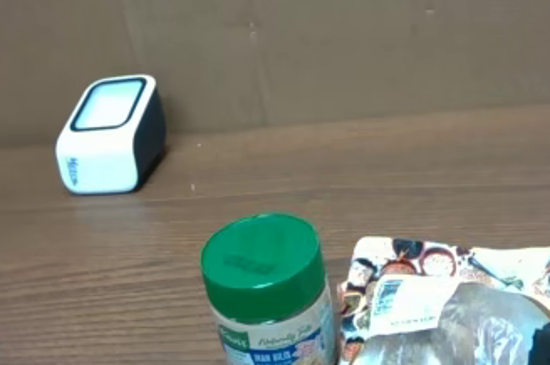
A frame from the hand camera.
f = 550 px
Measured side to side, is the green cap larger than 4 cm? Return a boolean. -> True
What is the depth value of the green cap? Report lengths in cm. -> 28 cm.
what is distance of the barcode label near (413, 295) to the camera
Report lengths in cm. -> 28 cm.
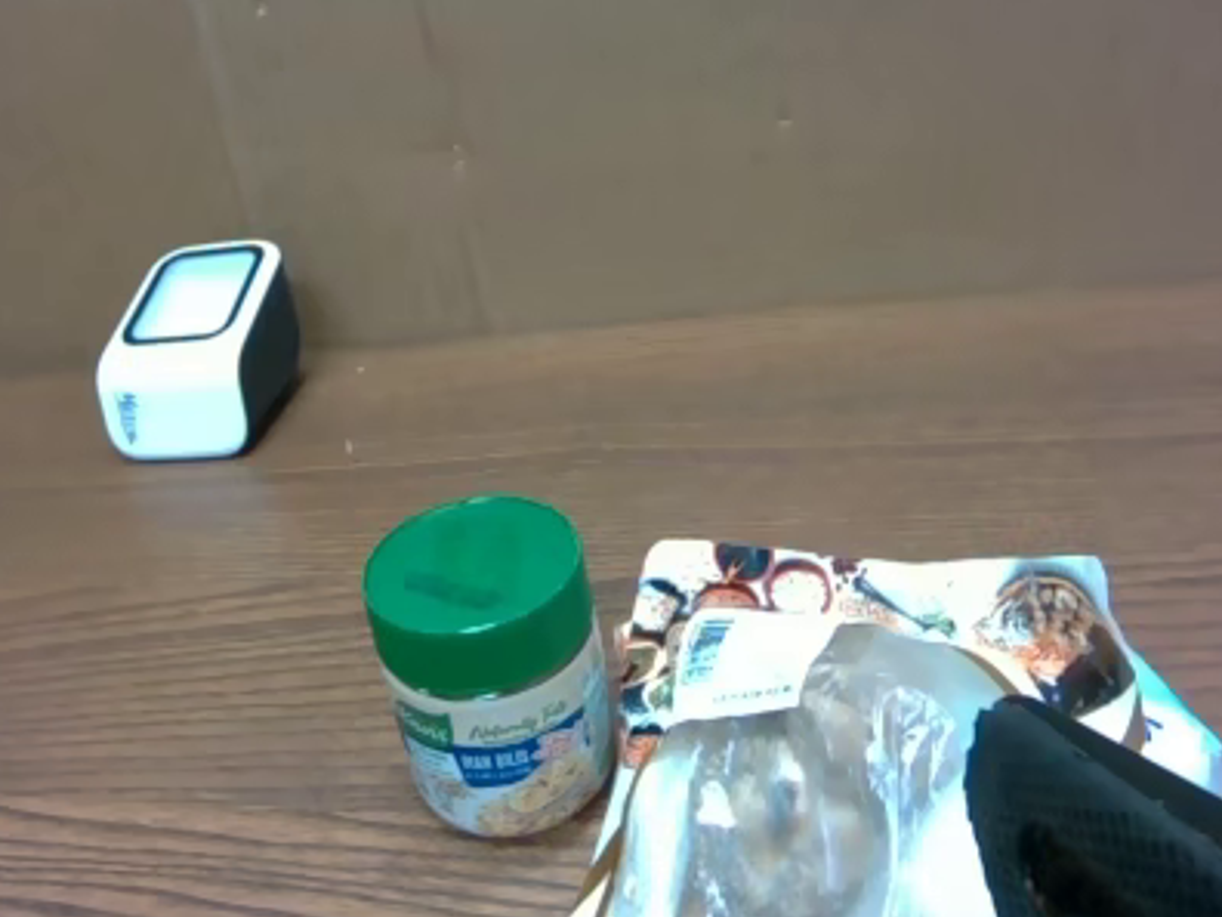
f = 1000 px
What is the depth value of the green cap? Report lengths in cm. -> 28 cm.
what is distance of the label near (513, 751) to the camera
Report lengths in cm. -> 28 cm.
